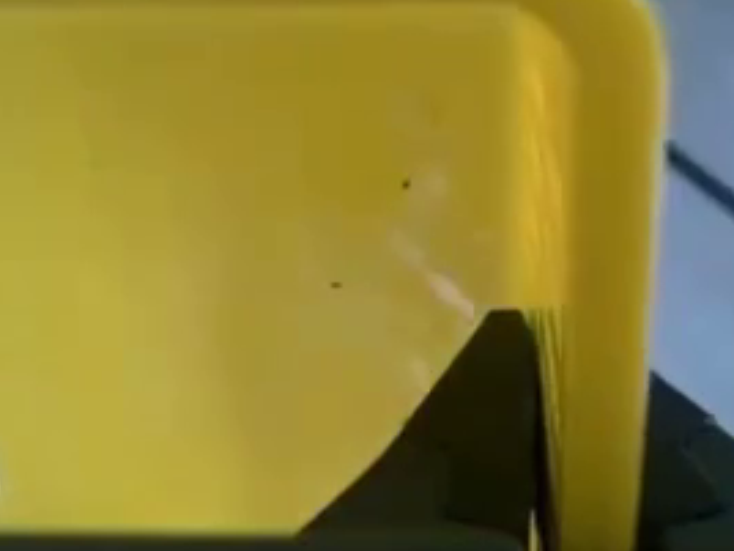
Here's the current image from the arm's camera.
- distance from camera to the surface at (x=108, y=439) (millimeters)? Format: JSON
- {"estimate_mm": 227}
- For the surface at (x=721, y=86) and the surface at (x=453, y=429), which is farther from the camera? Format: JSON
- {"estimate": "surface at (x=721, y=86)"}
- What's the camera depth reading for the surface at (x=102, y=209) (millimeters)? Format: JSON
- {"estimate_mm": 205}
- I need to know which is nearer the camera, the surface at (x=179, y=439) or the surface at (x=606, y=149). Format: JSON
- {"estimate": "surface at (x=606, y=149)"}
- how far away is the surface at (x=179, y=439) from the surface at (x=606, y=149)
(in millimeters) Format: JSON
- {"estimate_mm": 181}
